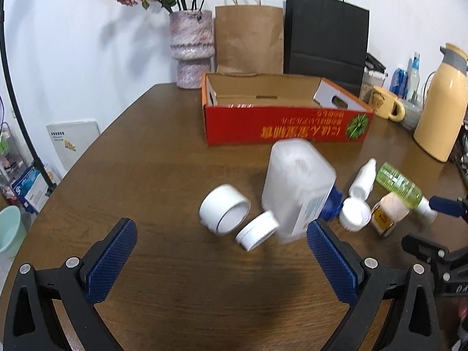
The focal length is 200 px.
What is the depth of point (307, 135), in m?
0.318
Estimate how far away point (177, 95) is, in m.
0.521
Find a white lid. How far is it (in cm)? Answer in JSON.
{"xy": [259, 229], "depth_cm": 15.7}
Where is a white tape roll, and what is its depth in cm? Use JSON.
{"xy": [225, 207], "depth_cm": 17.0}
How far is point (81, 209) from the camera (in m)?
0.209
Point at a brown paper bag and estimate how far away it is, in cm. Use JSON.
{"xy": [249, 31], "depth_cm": 48.9}
